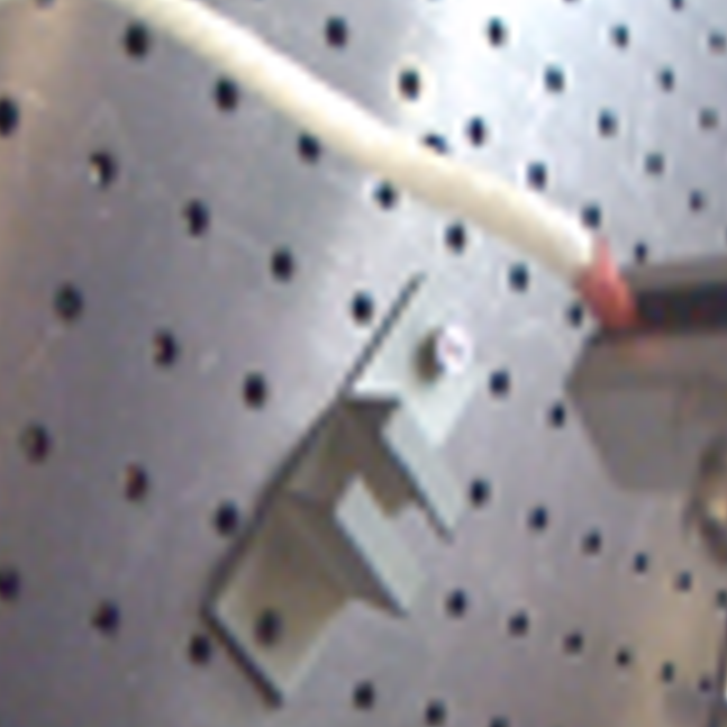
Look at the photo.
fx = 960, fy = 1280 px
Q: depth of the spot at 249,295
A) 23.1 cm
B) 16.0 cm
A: A
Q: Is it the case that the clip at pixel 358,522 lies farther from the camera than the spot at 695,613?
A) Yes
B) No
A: B
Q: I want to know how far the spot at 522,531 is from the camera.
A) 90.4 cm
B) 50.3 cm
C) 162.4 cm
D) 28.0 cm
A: D
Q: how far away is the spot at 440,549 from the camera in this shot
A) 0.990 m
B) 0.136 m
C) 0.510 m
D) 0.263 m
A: D
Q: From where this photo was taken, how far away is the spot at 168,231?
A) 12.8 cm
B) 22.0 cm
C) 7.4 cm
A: B
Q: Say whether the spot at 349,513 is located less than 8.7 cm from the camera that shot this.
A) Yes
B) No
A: B
